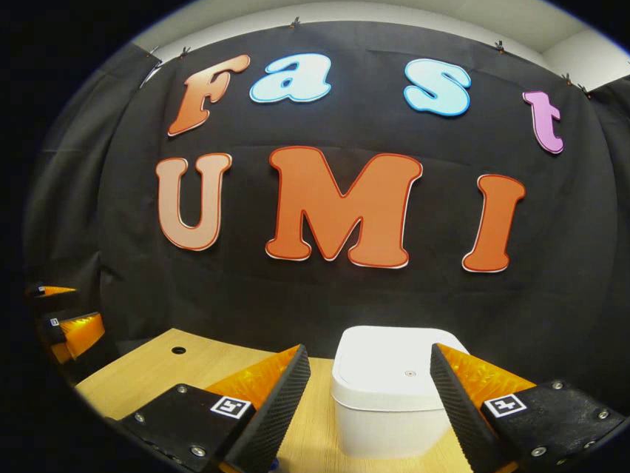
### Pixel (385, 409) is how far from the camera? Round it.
21 cm.

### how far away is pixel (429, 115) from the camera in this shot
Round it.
45 cm.

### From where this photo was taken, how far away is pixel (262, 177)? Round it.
54 cm.

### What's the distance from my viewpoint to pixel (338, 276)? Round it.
56 cm.

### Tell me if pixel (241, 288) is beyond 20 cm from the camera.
Yes.

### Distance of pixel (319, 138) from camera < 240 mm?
No.

